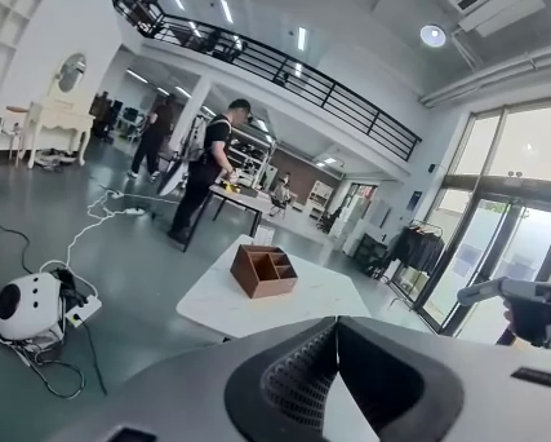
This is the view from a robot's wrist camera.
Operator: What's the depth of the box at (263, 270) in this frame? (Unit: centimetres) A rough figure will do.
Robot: Approx. 74 centimetres
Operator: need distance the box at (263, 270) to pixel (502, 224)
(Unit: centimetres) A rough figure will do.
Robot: Approx. 330 centimetres
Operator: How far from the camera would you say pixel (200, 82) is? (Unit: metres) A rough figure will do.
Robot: Approx. 4.07 metres
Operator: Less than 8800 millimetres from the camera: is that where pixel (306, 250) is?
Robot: Yes
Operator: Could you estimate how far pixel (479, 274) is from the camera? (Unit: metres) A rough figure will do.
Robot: Approx. 1.73 metres
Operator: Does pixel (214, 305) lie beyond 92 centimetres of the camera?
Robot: No
